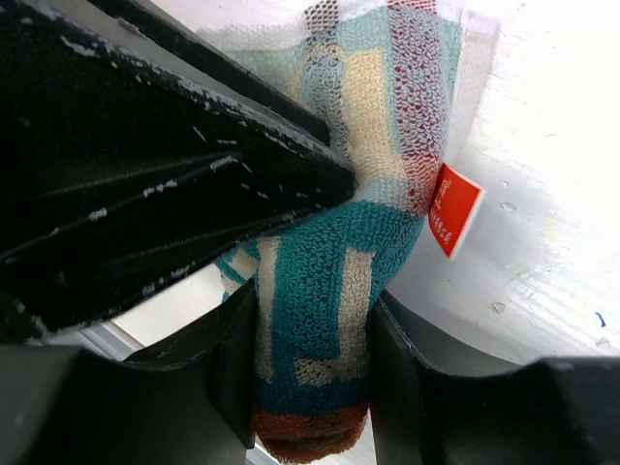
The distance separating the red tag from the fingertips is 71 millimeters.
